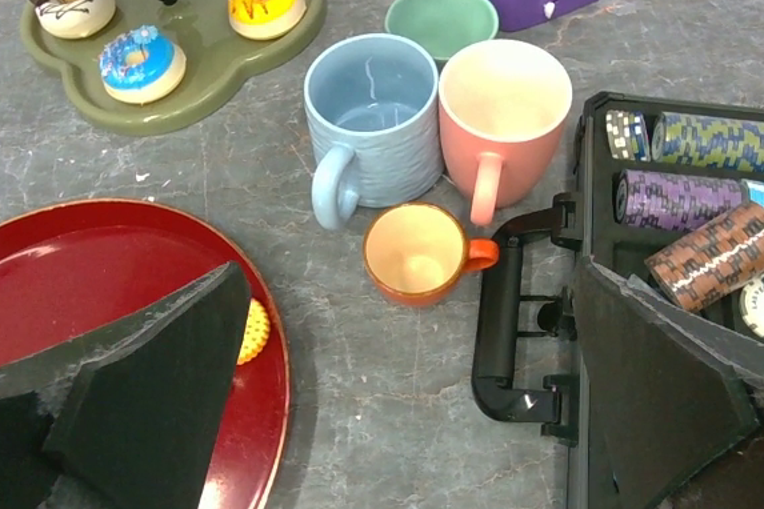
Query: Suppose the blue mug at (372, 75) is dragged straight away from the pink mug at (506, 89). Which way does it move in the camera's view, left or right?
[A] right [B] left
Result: B
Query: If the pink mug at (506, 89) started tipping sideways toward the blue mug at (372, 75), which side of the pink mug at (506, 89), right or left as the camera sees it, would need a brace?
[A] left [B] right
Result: A
